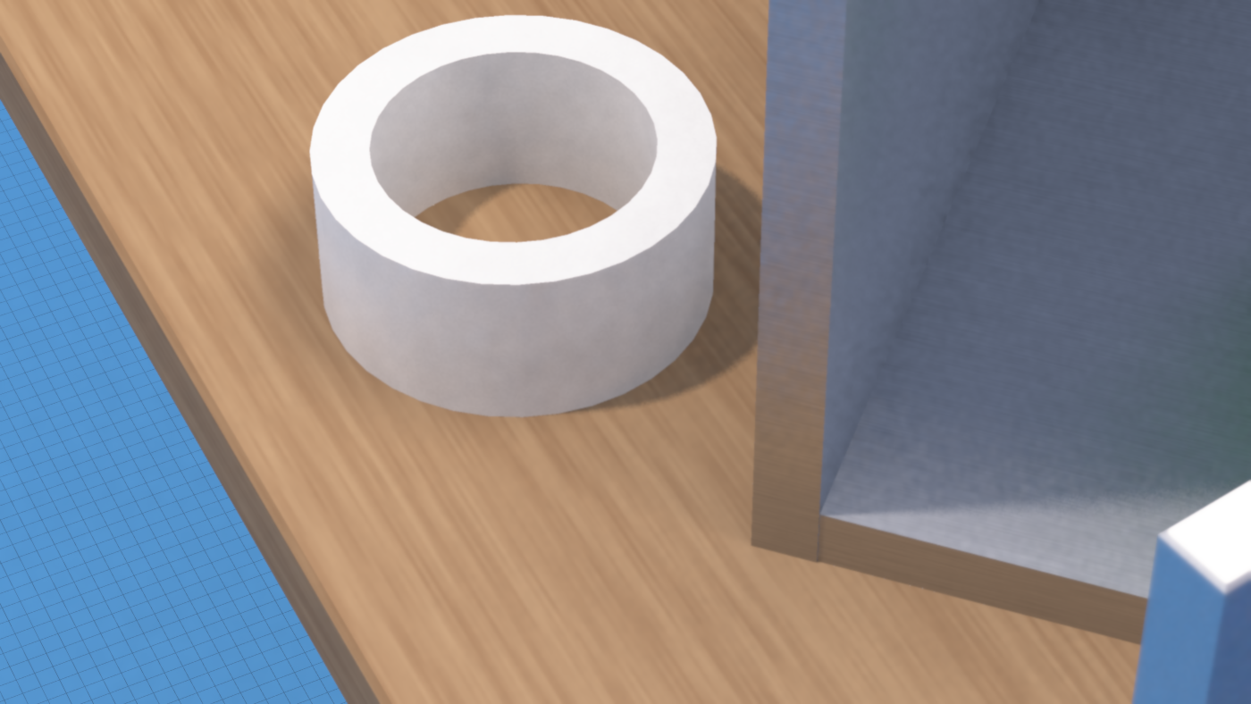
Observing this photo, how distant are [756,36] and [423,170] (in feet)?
0.398

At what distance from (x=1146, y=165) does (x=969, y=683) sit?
180 mm

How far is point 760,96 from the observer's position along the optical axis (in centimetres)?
100.6

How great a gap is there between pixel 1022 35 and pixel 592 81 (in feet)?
0.436

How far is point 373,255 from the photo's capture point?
892mm

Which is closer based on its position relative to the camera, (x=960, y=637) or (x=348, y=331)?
(x=960, y=637)

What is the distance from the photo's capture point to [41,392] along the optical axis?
178.7 cm

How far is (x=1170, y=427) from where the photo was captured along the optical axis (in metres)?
0.887

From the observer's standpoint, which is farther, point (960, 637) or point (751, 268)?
point (751, 268)

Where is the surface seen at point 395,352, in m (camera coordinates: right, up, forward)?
(-0.060, 0.000, 0.912)

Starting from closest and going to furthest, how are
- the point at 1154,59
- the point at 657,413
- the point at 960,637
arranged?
1. the point at 960,637
2. the point at 657,413
3. the point at 1154,59

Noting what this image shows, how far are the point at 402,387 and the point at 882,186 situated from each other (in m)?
0.152

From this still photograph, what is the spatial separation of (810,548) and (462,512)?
90mm

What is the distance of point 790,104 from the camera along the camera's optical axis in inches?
30.58

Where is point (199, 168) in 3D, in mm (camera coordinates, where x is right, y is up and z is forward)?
(-120, 52, 985)

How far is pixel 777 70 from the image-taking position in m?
0.771

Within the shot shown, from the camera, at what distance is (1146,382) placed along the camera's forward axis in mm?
899

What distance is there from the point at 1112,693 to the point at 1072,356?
100 mm

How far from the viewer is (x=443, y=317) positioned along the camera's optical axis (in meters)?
0.893

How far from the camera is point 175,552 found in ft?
5.606

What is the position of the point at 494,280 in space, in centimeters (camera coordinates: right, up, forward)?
(-3.3, 1.8, 88.2)

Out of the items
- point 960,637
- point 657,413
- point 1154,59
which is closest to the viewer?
point 960,637
